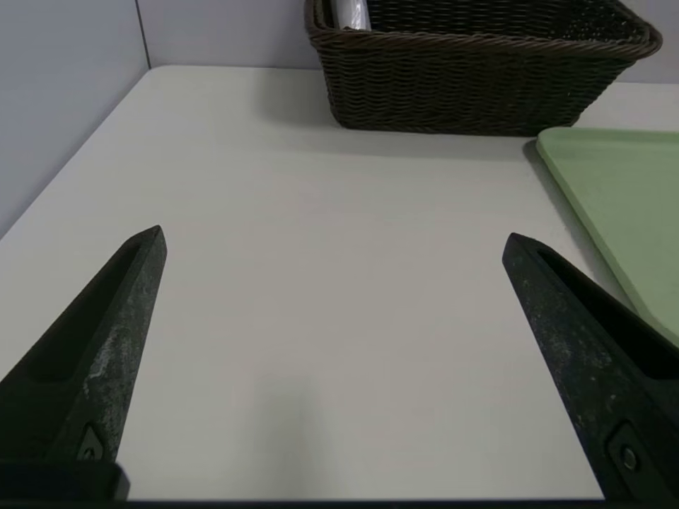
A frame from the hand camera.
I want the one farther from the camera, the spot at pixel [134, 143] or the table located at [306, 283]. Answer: the spot at pixel [134, 143]
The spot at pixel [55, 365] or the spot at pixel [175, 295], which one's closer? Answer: the spot at pixel [55, 365]
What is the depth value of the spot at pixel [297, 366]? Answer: about 248 millimetres
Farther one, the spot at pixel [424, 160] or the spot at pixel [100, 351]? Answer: the spot at pixel [424, 160]
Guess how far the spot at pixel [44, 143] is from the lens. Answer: about 363 millimetres
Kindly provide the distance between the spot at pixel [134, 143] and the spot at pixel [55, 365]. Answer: about 400 millimetres
